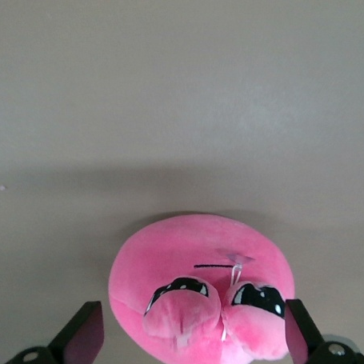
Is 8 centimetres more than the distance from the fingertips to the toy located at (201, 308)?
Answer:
yep
